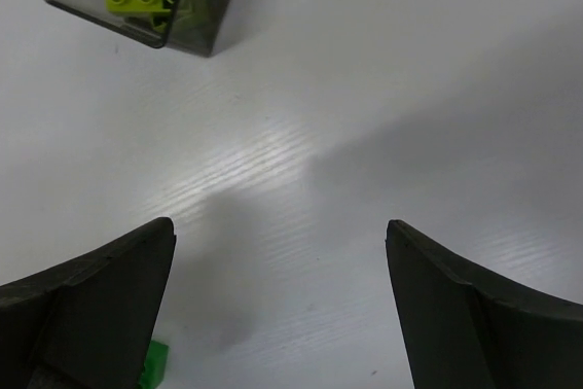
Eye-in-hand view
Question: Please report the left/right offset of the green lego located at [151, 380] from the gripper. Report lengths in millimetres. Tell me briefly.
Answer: Roughly 99 mm to the left for the green lego located at [151, 380].

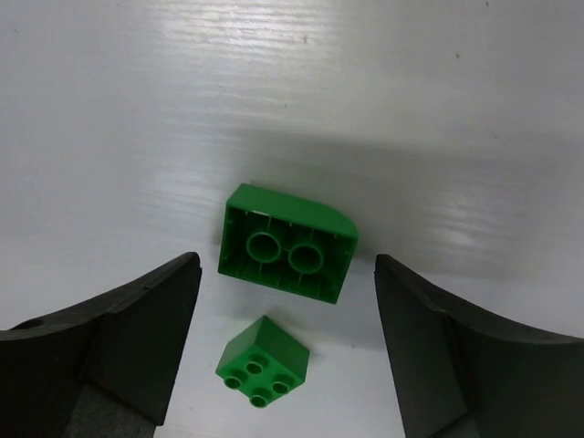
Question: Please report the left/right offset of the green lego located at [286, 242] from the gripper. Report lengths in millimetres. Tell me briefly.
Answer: Roughly 1 mm to the right for the green lego located at [286, 242].

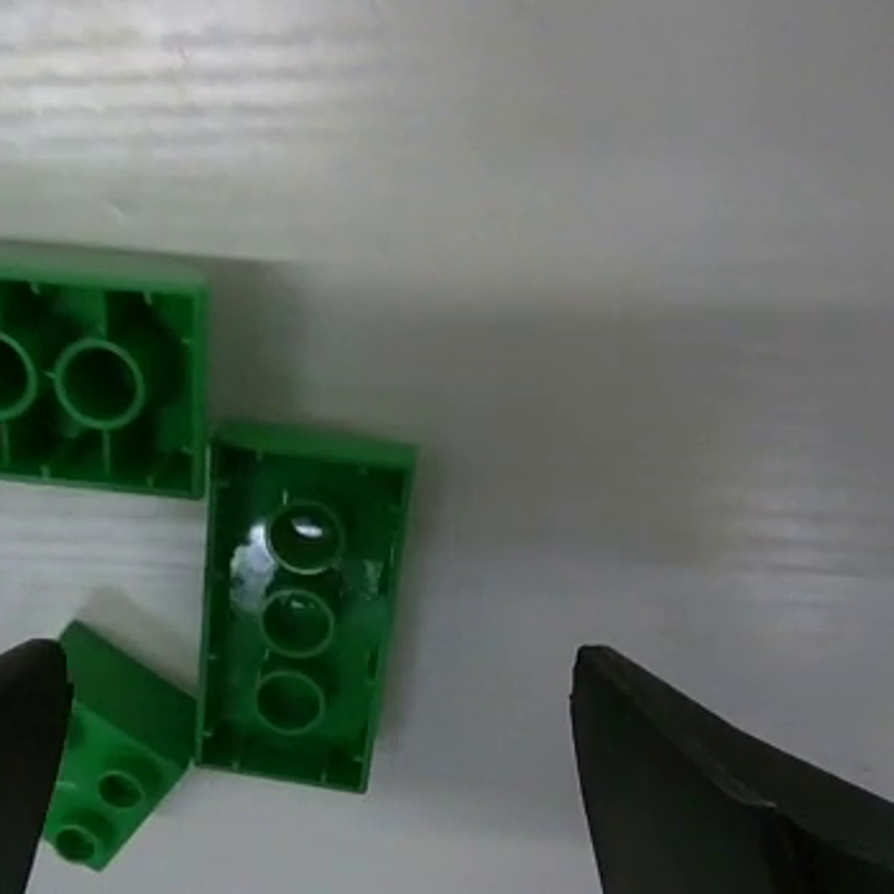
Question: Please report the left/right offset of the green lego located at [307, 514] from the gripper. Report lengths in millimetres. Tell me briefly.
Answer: Roughly 2 mm to the left for the green lego located at [307, 514].

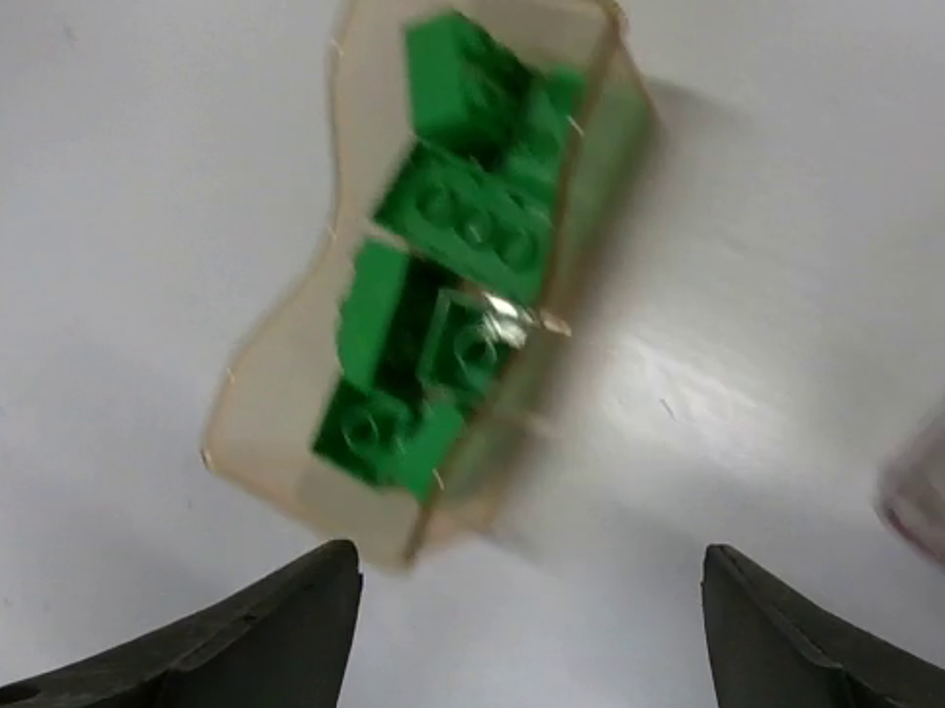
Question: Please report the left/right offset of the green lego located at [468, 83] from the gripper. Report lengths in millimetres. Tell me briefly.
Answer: Roughly 20 mm to the left for the green lego located at [468, 83].

